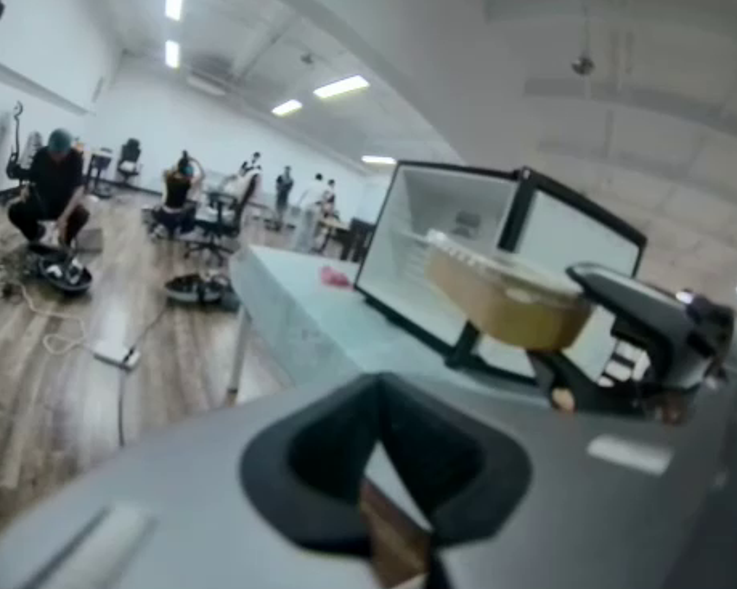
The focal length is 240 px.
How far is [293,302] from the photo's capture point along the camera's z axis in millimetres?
625

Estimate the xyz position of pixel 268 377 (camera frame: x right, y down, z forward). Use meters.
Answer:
(-0.565, 0.489, 1.332)

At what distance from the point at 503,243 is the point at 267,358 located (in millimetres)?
1463

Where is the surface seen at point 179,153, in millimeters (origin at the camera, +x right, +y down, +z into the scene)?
(-3872, -2676, 3609)

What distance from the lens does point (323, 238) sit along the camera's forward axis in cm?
509.6

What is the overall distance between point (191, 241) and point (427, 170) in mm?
2940

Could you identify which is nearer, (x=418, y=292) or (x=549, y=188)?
(x=549, y=188)

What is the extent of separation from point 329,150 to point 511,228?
5912 millimetres

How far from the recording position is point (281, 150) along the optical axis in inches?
189.34

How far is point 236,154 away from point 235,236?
315.5 cm

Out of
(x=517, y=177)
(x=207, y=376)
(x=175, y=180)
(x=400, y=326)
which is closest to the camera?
(x=517, y=177)

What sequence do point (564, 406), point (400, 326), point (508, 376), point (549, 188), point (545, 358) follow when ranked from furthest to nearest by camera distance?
point (400, 326)
point (508, 376)
point (549, 188)
point (545, 358)
point (564, 406)

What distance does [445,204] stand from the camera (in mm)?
783

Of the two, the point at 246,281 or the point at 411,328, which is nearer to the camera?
the point at 411,328

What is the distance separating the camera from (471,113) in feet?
5.659

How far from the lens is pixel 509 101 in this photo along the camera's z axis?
1693 mm

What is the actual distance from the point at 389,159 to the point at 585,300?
18.912 feet

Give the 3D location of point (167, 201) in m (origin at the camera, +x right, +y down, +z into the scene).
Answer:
(-2.450, -1.030, 2.299)

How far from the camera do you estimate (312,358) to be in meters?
0.551

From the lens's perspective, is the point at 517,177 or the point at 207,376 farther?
the point at 207,376

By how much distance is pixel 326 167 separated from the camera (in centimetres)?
526.5

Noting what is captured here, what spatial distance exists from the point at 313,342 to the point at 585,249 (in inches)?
25.41

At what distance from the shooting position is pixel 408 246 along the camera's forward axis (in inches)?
33.79
